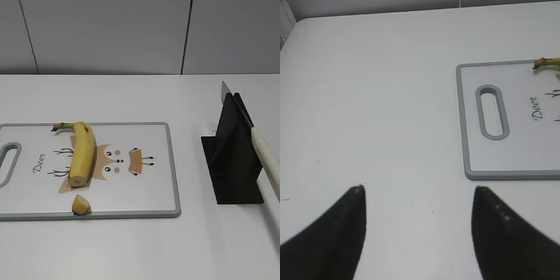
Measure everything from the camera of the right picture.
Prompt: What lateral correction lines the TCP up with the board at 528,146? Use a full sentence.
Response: With respect to the gripper tips, the lateral displacement of the board at 528,146 is 15.4 centimetres to the right.

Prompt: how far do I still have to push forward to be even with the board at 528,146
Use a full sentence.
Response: The approach-axis offset between the TCP and the board at 528,146 is 26.2 centimetres.

